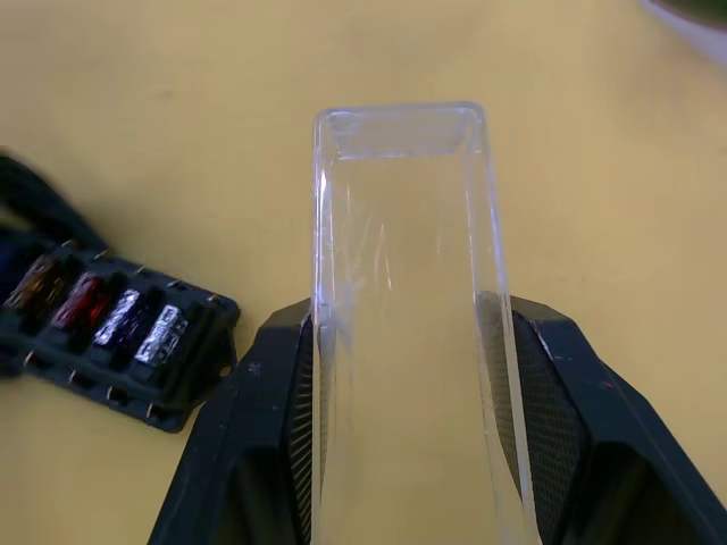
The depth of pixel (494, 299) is 10cm.
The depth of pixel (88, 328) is 14cm.
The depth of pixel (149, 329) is 14cm.
